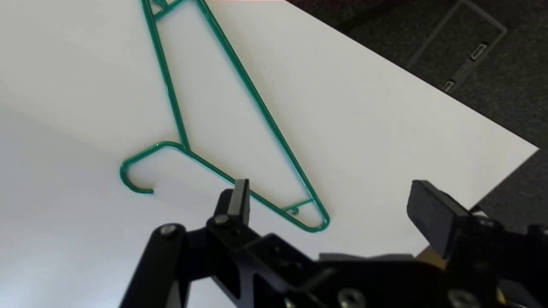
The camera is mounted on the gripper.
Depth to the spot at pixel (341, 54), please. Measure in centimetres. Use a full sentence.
From the viewpoint of this photo, the spot at pixel (341, 54) is 32.4 centimetres away.

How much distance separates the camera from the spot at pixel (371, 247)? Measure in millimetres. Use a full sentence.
From the viewpoint of this photo, the spot at pixel (371, 247) is 472 millimetres away.

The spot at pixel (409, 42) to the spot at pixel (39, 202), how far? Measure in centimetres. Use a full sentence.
Measured in 3D, the distance from the spot at pixel (409, 42) to the spot at pixel (39, 202) is 111.4 centimetres.

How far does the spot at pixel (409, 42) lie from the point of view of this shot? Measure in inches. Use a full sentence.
The spot at pixel (409, 42) appears at a camera distance of 40.2 inches.

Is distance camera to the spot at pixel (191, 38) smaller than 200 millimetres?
No.

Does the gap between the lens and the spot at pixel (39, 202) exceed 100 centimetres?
No.

